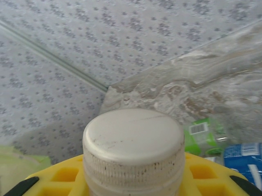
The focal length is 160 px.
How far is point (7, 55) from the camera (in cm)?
62.8
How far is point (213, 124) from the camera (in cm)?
27.0
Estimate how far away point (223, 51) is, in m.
0.395
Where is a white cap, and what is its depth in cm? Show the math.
Pixel: (133, 136)
Edge pixels: (83, 152), (184, 152)
Apparent size = 184 - 83 = 101 px
Real size: about 3.8 cm
Depth = focal length * real size / apparent size = 160 * 3.8 / 101 = 6.0 cm
